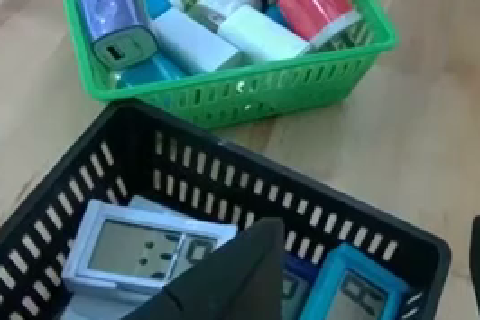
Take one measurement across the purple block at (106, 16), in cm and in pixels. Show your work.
Physical size ≈ 2.9 cm
Opposite edges: (83, 25), (144, 4)
Apparent size = √((144 - 83)² + (25 - 4)²) = 65 px
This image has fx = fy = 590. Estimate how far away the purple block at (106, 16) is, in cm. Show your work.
Depth = focal length · physical size / apparent size = 590 · 2.9 / 65 = 26.3 cm
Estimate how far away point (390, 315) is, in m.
0.238
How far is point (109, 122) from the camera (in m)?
0.243
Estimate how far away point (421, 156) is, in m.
0.332
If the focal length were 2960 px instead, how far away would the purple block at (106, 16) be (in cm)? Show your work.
Depth = focal length · physical size / apparent size = 2960 · 2.9 / 65 = 132.1 cm
